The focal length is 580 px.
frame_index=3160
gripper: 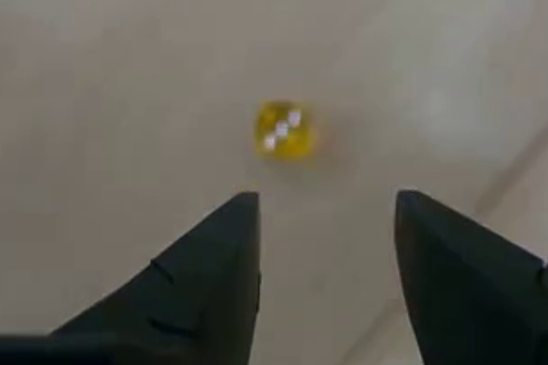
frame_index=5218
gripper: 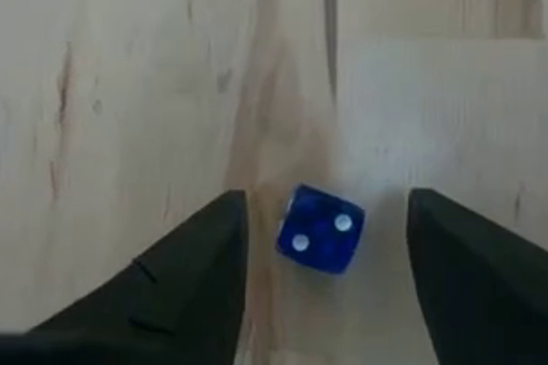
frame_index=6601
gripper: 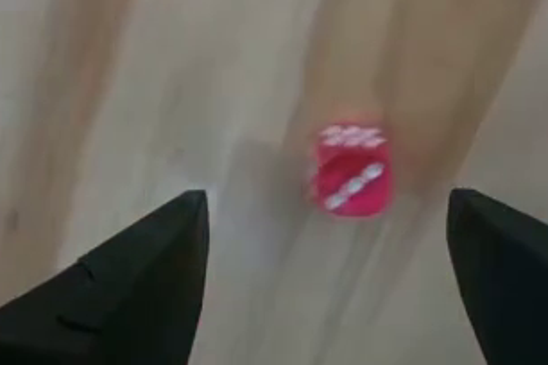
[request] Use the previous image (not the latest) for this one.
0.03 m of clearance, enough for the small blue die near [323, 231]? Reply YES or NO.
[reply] YES
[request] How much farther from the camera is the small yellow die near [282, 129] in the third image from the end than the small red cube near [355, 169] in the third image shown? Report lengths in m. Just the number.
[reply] 0.041
